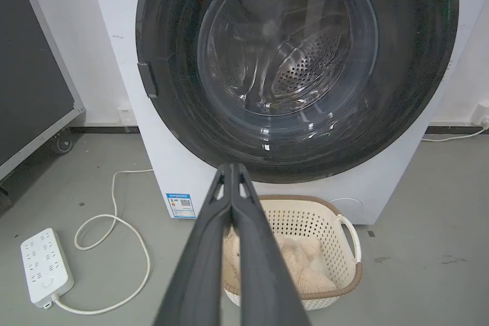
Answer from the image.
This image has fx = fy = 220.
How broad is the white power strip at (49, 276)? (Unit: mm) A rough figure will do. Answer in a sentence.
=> The width across the white power strip at (49, 276) works out to 112 millimeters.
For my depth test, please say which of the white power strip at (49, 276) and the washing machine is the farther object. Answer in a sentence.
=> Comparing the washing machine and the white power strip at (49, 276), the more distant object is the white power strip.
